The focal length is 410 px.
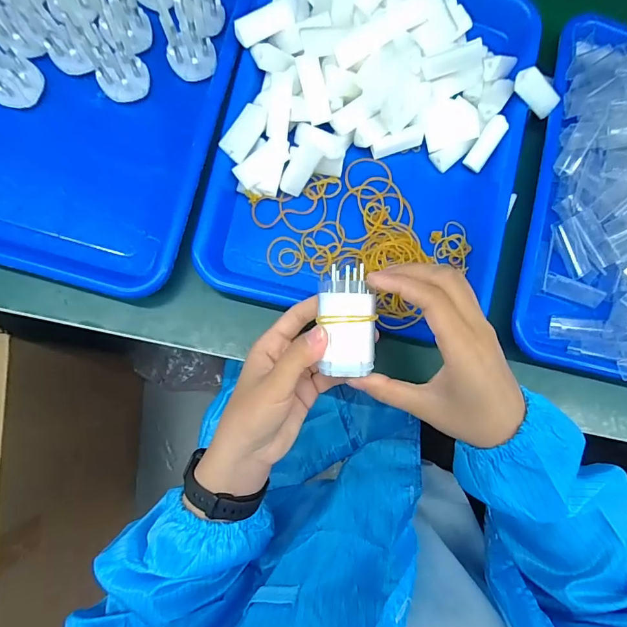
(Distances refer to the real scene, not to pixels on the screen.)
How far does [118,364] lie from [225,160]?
2.275ft

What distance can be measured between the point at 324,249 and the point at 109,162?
18.7cm

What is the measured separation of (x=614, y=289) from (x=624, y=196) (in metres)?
0.082

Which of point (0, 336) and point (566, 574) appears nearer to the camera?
point (566, 574)

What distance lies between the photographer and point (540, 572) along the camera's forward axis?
29.4 cm

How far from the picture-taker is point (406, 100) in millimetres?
365

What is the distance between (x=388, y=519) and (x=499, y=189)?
0.304m

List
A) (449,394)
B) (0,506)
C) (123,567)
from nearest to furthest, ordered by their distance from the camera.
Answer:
1. (449,394)
2. (123,567)
3. (0,506)

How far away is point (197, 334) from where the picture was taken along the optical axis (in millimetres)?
354

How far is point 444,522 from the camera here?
1.372ft

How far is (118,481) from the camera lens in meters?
0.861

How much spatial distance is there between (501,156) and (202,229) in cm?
27.3

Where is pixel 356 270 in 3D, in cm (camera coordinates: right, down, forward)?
(4.0, -3.4, 35.9)

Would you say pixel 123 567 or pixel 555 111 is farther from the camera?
pixel 555 111

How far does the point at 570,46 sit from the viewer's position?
1.262 feet

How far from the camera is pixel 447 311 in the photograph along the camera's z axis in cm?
24.3

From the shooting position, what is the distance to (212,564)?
0.281 meters

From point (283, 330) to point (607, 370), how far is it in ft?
0.949

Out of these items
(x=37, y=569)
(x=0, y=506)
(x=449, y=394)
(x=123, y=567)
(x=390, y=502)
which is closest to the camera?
(x=449, y=394)

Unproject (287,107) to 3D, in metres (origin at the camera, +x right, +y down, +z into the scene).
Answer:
(-0.017, -0.162, 0.353)

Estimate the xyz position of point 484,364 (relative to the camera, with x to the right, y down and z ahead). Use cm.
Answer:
(10.7, 3.3, 24.3)

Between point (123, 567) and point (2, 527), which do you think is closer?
point (123, 567)

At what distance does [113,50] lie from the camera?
355 mm
